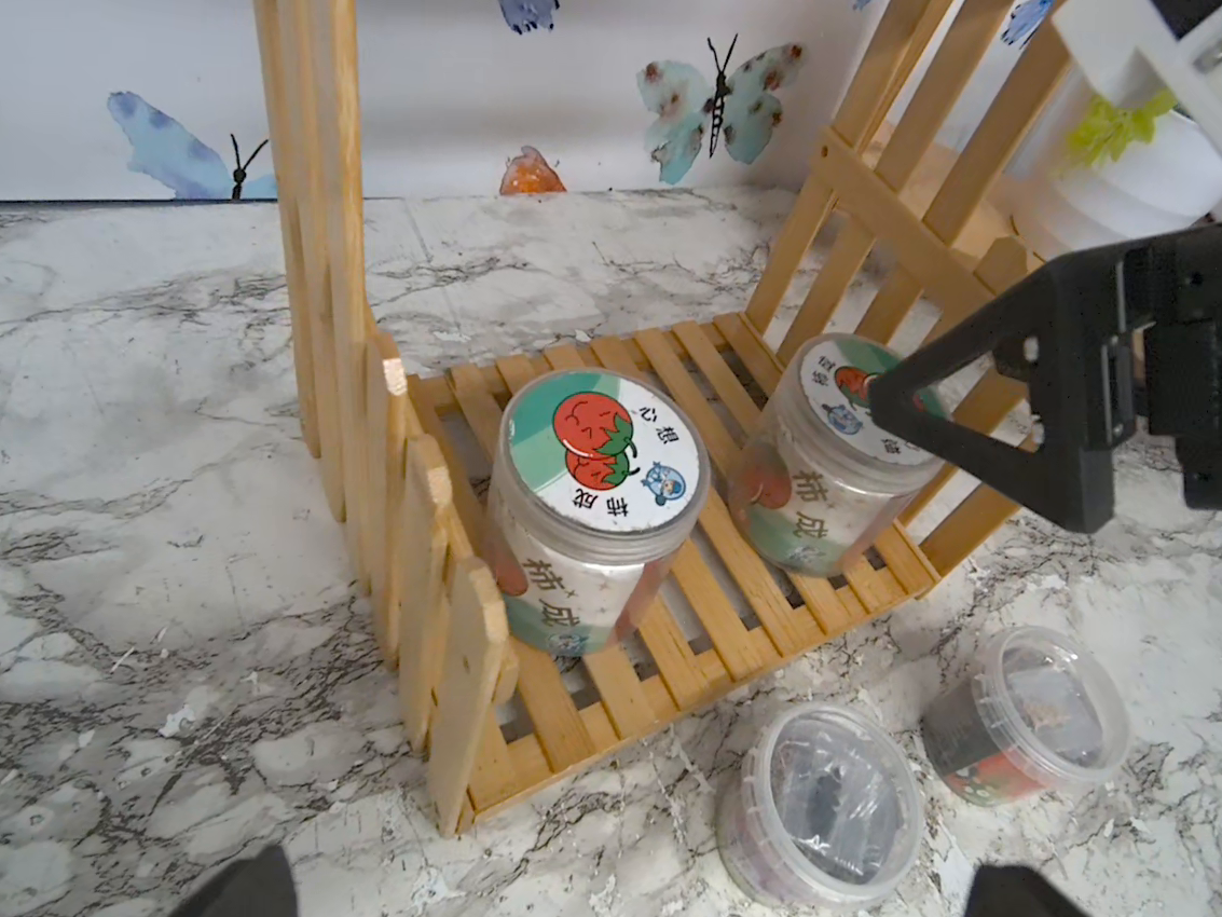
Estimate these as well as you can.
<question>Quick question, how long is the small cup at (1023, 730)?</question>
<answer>8.3 centimetres.</answer>
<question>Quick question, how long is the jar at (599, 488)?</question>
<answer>11.3 centimetres.</answer>
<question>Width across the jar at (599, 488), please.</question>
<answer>7.6 centimetres.</answer>
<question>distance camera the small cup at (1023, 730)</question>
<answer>30.6 centimetres.</answer>
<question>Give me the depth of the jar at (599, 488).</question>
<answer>26.4 centimetres.</answer>
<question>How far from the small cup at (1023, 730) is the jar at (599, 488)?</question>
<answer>20.6 centimetres.</answer>
